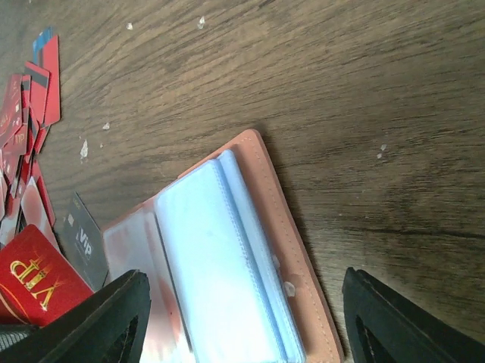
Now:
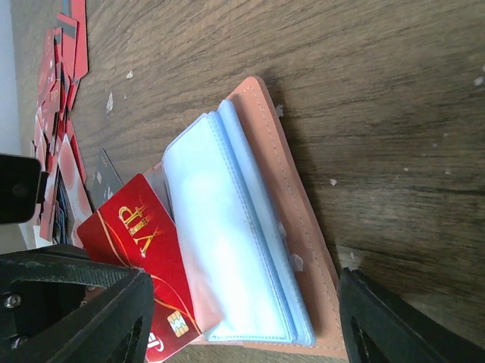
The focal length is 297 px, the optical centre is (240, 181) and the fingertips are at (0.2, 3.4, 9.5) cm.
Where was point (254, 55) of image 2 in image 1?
[223, 122]
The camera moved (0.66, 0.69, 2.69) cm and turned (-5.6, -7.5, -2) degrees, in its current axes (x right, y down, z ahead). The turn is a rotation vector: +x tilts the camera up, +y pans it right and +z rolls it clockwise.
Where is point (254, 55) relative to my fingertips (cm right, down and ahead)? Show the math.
Match in image 1: (223, 122)
Lens distortion: small
Corrected for the turn = (223, 122) rotated by (5.6, 7.5, 2) degrees = (265, 91)
Disparity in y = 91 - 55 = 36 px
Pixels from centre = 91 - 181 = -90 px
Depth = (focal length * move down - pixels from centre * move ahead) / disparity = (297 * 0.69 - (-90) * 2.69) / 36 = (204.93 - (-242.1)) / 36 = 447.03 / 36 = 12.4 cm
Right of the camera = (x - centre x) * depth / focal length = (254 - 240) * 12.4 / 297 = 0.6 cm
Down from the camera = (y - centre y) * depth / focal length = (55 - 181) * 12.4 / 297 = -5.3 cm
From the fingertips = (right, down, depth) - fingertips = (0.6, -5.3, 12.4) - (0.2, 3.4, 9.5) = (0.4, -8.7, 2.9) cm
Would closing now pinch that exact spot? no
